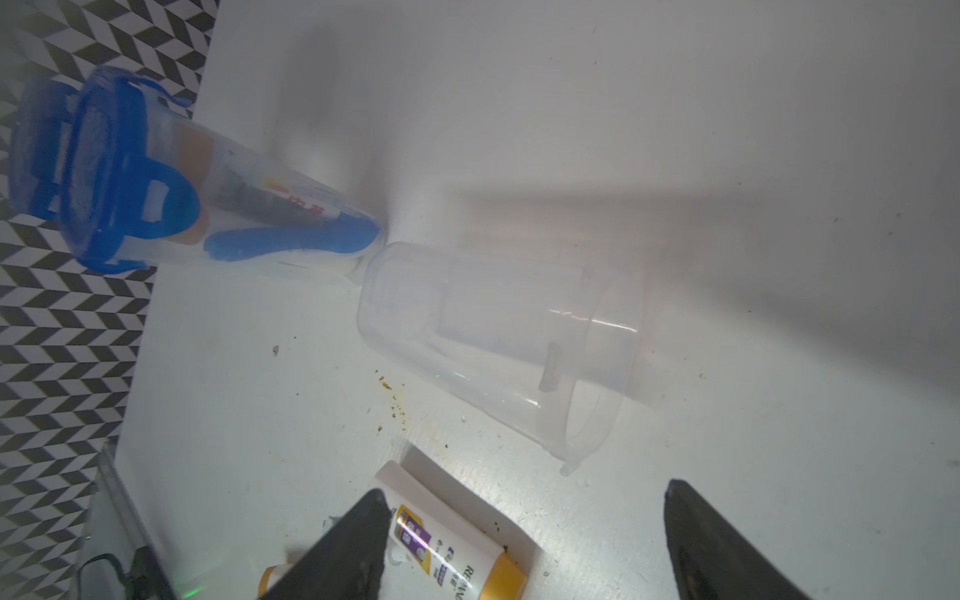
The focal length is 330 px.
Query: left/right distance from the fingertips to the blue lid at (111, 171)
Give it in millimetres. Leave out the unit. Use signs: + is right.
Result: -167
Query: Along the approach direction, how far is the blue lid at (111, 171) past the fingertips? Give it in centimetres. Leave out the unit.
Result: 8.7
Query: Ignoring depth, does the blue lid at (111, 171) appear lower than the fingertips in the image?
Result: no
